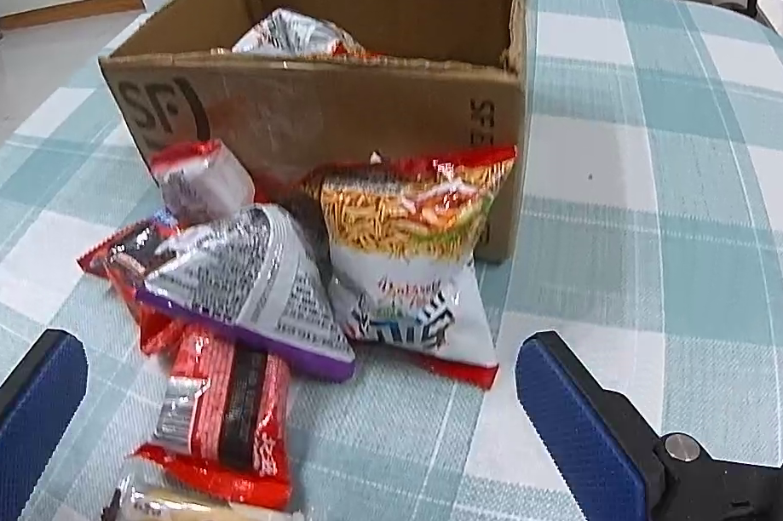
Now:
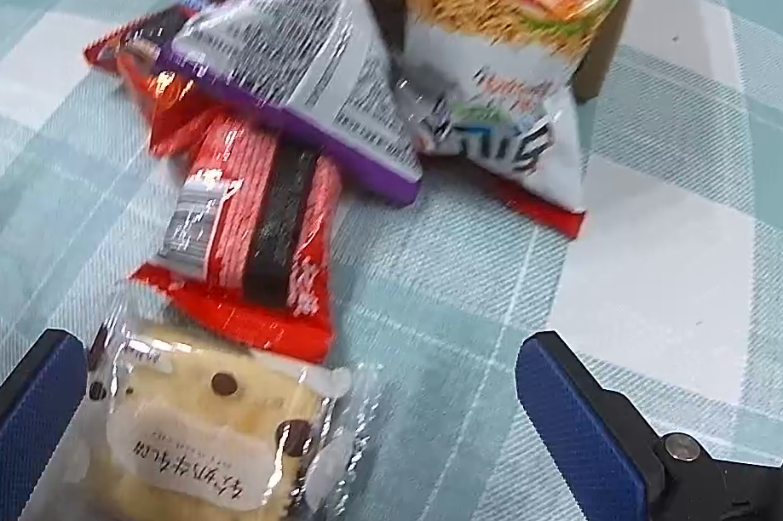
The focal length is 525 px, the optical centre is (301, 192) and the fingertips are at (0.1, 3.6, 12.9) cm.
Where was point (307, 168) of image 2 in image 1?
[259, 365]
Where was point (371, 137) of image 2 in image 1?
[306, 336]
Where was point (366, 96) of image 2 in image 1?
[299, 306]
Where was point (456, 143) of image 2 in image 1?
[374, 333]
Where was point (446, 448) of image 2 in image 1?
out of view
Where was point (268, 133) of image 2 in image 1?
[227, 341]
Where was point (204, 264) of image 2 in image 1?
[188, 443]
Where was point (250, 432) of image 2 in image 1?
out of view
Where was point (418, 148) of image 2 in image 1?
[349, 335]
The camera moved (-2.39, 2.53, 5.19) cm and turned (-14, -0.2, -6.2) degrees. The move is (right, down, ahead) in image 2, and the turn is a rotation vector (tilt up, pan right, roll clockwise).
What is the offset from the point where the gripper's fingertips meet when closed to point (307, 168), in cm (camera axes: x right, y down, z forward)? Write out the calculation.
Match in image 1: (259, 365)
Lens distortion: too large to triangulate
Depth by eye ~ 17.0 cm
Right of the camera = (x - centre x) * depth / focal length = (307 - 301) * 17.0 / 525 = 0.2 cm
Down from the camera = (y - centre y) * depth / focal length = (168 - 192) * 17.0 / 525 = -0.8 cm
Offset = (right, down, depth) - fingertips = (0.2, -0.8, 17.0) - (0.1, 3.6, 12.9) = (0.1, -4.4, 4.1) cm
Between the fingers? no
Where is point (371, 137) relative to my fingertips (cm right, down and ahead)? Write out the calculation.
Match in image 1: (306, 336)
Lens distortion: small
With the camera's turn undone = (306, 336) rotated by (14, 0.2, 6.2) degrees = (299, 204)
Disparity in x = 299 - 371 = -72 px
Pixels from centre = 299 - 301 = -2 px
Depth = (focal length * move right - pixels from centre * move ahead) / disparity = (525 * (-2.39) - (-2) * 5.19) / (-72) = (-1254.75 - (-10.38)) / (-72) = -1244.37 / (-72) = 17.3 cm
Right of the camera = (x - centre x) * depth / focal length = (371 - 301) * 17.3 / 525 = 2.3 cm
Down from the camera = (y - centre y) * depth / focal length = (137 - 192) * 17.3 / 525 = -1.8 cm
Offset = (right, down, depth) - fingertips = (2.3, -1.8, 17.3) - (0.1, 3.6, 12.9) = (2.2, -5.4, 4.4) cm
Between the fingers? no
